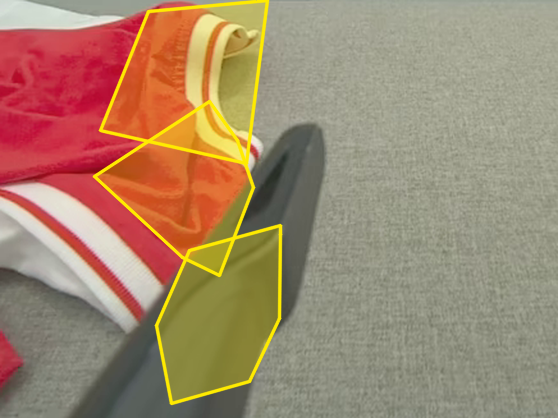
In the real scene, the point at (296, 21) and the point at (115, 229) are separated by 21.6 cm, point to point.
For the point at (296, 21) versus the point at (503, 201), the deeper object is the point at (296, 21).
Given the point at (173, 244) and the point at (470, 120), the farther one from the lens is the point at (470, 120).
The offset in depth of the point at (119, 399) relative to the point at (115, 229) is -14.8 cm.
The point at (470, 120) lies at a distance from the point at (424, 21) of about 12.2 cm.
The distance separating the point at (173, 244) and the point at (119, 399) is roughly 15.9 cm.
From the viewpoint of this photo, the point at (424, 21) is 37.1 cm away.
